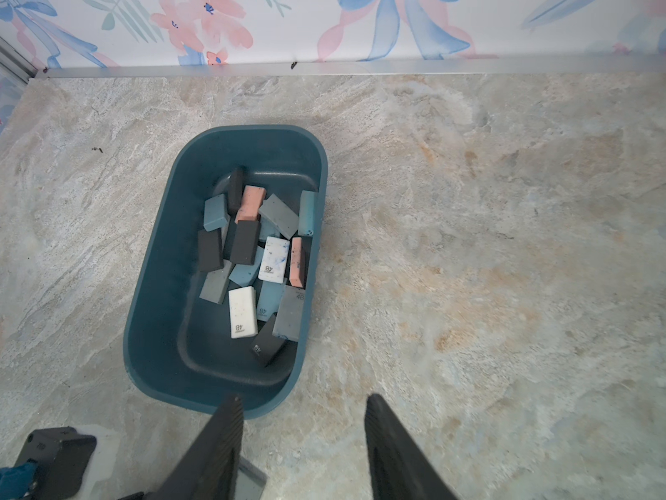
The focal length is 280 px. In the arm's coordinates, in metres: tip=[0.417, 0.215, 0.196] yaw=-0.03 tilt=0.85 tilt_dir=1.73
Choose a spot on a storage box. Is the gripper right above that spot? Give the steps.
Storage box: pixel (157, 302)
Spot straight below the gripper: (346, 382)
Error right in the image ≈ -0.177 m
Error up in the image ≈ 0.065 m
Image right, in the arm's axes = (cos(yaw), sin(yaw)) = (cos(-0.03), sin(-0.03)) = (1.000, -0.030)
Image up, in the arm's axes = (-sin(yaw), cos(yaw)) = (0.030, 1.000)
Move = error right × image right + error up × image up = -0.177 × (1.000, -0.030) + 0.065 × (0.030, 1.000) = (-0.175, 0.070) m
New position = tip + move = (0.417, 0.215) + (-0.175, 0.070) = (0.242, 0.285) m
Length of the move = √((-0.175)² + 0.070²) = 0.188 m
Lined up (within 0.02 m)? 0.188 ≥ 0.02, so no
